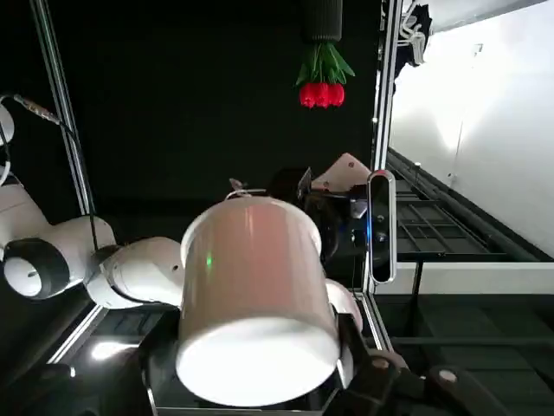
Q1. What's the extra depth of the spot at x=262, y=98 beyond the cup at pixel x=256, y=303?
Options: 26.8 inches | 65.1 inches | 101.6 inches | 41.8 inches
A1. 41.8 inches

Q2. What's the extra depth of the spot at x=121, y=155 beyond the spot at x=292, y=282?
Options: 85.5 inches | 158.7 inches | 46.1 inches
A2. 46.1 inches

Q3. What's the extra depth of the spot at x=293, y=315 beyond the spot at x=45, y=389?
A3. 1.0 inches

Q4. What's the extra depth of the spot at x=166, y=189 beyond the spot at x=297, y=230?
Options: 21.5 inches | 31.7 inches | 46.8 inches
A4. 46.8 inches

Q5. how far away is the cup at pixel x=256, y=303 from the spot at x=292, y=282
A5. 0.7 inches

Q6. Using depth, how far is the spot at x=166, y=189 from the spot at x=293, y=315?
Options: 51.7 inches | 111.4 inches
A6. 51.7 inches

